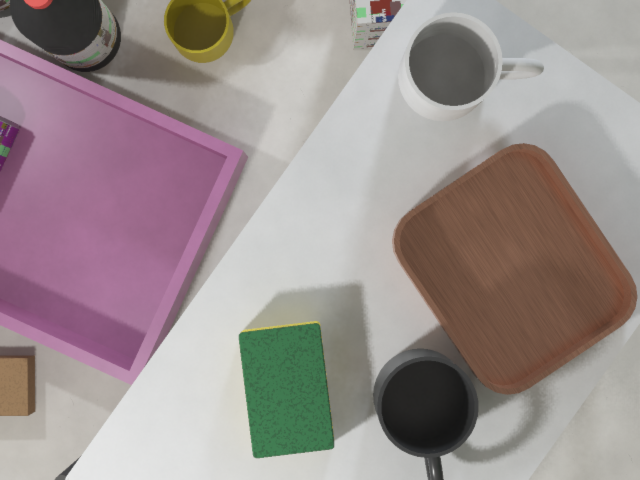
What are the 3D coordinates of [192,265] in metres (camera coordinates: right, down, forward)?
(-0.149, 0.030, 1.690)

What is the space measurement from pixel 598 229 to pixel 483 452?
0.200 m

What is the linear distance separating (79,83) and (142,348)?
31.5 centimetres

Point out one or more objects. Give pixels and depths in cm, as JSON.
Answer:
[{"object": "sponge", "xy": [286, 389], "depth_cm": 111.8}, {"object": "tray", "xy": [514, 269], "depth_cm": 115.4}]

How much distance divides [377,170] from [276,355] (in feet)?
0.559

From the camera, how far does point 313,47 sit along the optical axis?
1.788 m

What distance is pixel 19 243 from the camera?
178.4cm

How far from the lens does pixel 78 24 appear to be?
154.6cm

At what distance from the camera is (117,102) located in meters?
1.667

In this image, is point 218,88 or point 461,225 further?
point 218,88

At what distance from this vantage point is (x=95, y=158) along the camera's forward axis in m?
1.784

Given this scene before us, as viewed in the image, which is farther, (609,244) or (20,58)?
(20,58)

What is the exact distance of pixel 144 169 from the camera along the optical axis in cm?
178.4

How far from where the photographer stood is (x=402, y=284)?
1157mm

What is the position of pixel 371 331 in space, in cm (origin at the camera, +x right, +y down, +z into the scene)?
(4.1, 7.3, 115.7)

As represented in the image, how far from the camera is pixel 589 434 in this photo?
178.4cm

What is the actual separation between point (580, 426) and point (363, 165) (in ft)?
2.455
